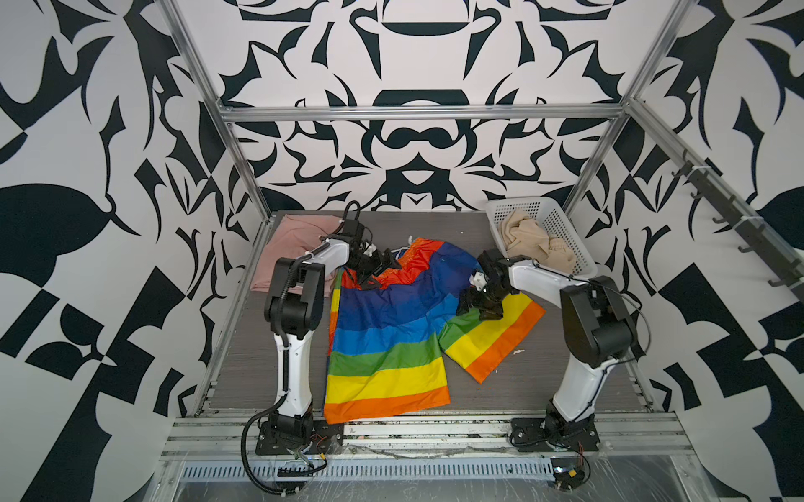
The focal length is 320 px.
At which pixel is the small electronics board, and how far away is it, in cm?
(568, 475), 71.3 cm
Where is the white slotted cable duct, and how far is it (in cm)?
(521, 467), 72.0 cm
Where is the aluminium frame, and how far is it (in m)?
(477, 438), 0.765 m
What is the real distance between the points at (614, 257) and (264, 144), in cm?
119.8
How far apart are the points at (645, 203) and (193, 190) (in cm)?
125.0
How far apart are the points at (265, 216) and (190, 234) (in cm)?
42.9
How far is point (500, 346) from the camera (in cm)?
88.2
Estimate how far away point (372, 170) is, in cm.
114.5
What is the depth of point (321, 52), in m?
0.85
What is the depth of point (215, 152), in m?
1.01
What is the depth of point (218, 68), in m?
0.88
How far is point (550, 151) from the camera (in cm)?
109.1
